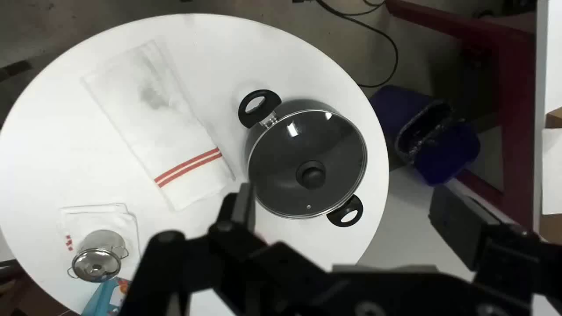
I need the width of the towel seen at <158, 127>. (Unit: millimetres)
148mm.

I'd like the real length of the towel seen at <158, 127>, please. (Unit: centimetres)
32.9cm.

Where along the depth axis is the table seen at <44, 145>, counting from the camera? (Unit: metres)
0.625m.

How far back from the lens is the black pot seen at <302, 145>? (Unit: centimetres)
60.4cm.

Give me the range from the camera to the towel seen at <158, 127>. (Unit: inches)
25.4in.

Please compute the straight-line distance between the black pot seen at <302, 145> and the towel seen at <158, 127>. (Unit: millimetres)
292mm.

